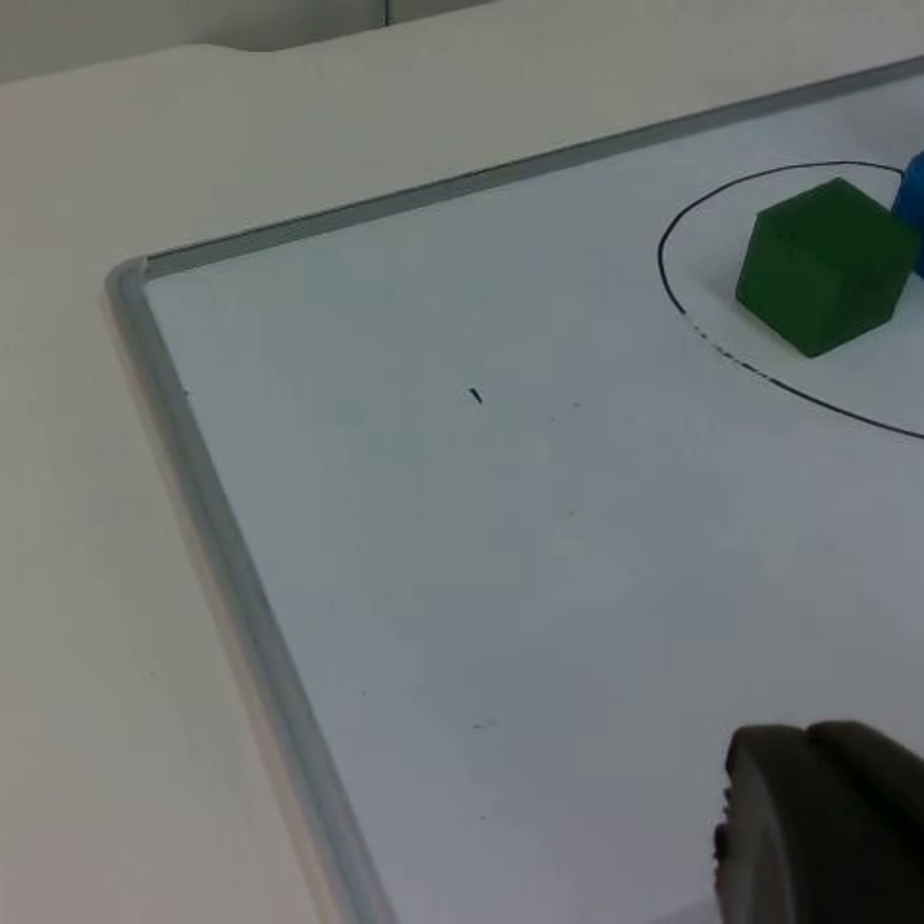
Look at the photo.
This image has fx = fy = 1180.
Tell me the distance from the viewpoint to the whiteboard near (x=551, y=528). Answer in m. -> The whiteboard near (x=551, y=528) sits about 0.475 m away.
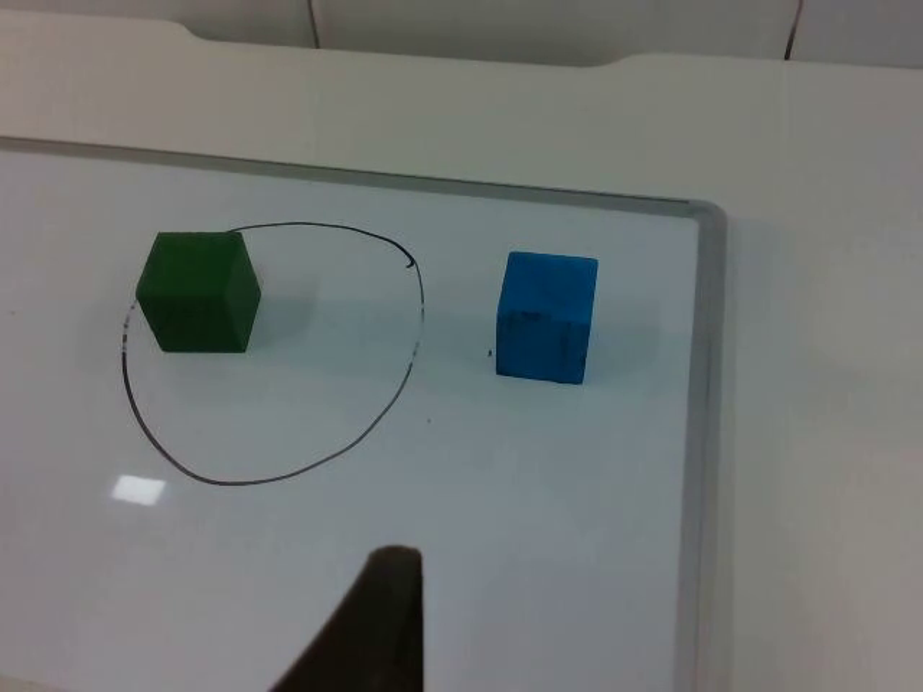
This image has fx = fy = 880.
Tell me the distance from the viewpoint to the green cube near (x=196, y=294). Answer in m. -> The green cube near (x=196, y=294) sits about 0.467 m away.
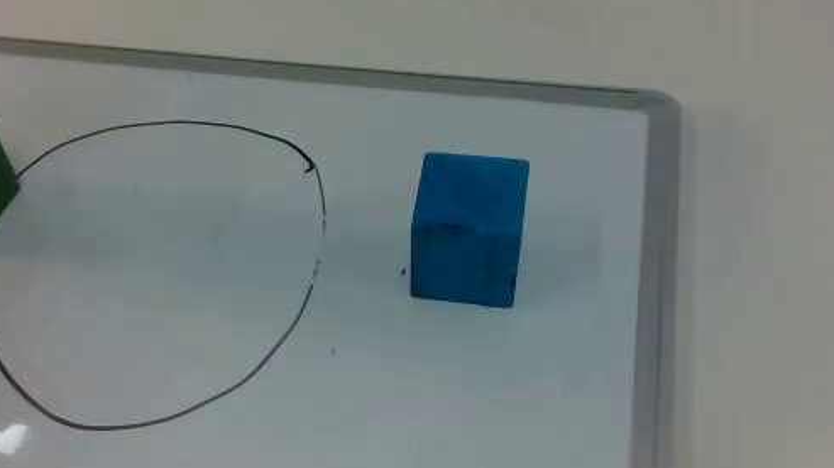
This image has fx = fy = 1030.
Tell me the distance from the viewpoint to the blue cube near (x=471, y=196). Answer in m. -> The blue cube near (x=471, y=196) sits about 0.452 m away.
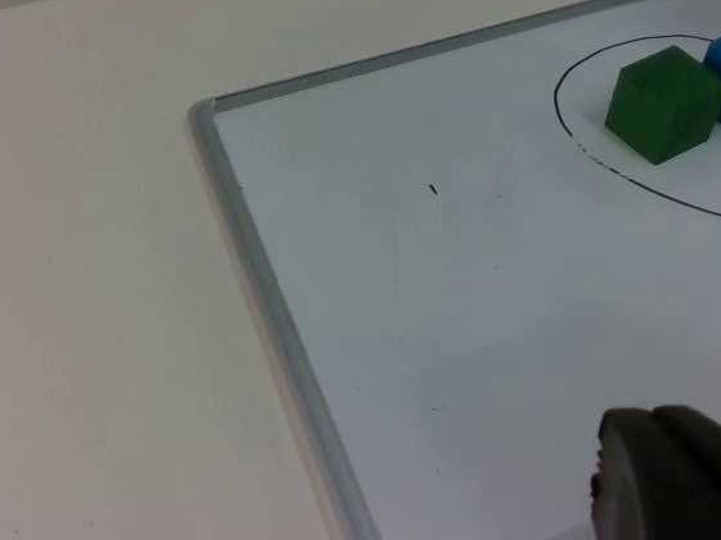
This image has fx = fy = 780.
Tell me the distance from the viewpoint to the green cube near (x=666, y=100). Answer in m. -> The green cube near (x=666, y=100) sits about 0.499 m away.
